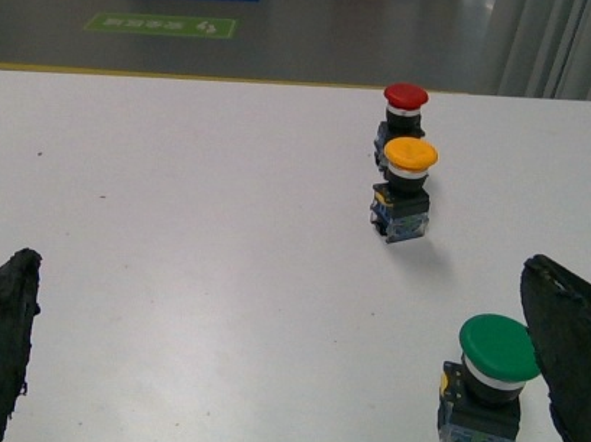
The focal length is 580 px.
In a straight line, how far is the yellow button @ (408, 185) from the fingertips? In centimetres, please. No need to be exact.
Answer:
About 33 centimetres
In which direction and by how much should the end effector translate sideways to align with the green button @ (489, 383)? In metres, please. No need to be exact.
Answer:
Right 0.11 metres
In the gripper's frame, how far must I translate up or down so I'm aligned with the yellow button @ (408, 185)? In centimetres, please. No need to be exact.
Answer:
Down 16 centimetres
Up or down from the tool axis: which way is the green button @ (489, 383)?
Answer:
Down
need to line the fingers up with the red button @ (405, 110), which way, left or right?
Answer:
Right
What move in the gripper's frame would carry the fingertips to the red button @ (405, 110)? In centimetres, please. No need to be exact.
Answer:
Right 14 centimetres / down 15 centimetres / forward 36 centimetres
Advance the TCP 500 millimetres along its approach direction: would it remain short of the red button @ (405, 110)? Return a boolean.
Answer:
False
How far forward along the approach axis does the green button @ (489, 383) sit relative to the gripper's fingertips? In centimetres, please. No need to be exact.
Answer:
About 8 centimetres
